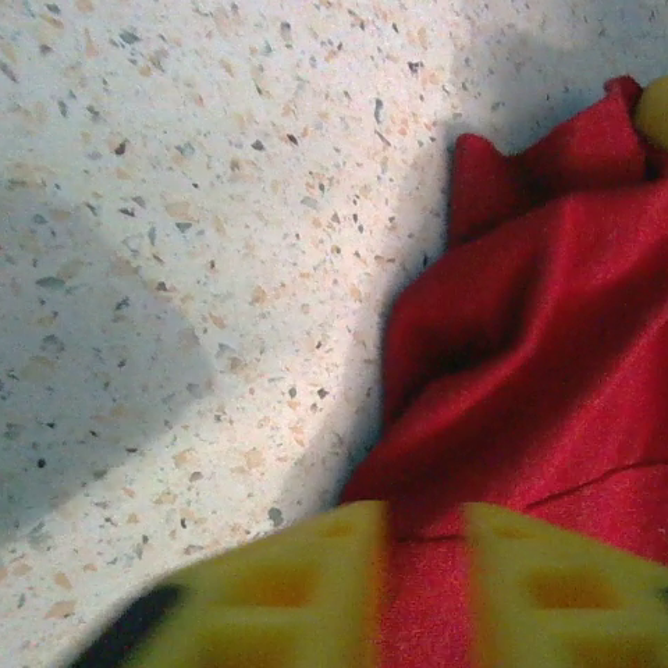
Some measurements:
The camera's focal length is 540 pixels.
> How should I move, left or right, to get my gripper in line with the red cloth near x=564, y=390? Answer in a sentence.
Aligning the TCP with the red cloth near x=564, y=390 requires a shift to the right.
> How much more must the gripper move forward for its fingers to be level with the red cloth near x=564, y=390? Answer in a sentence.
The along-axis distance from the fingertips to the red cloth near x=564, y=390 works out to 48 mm.
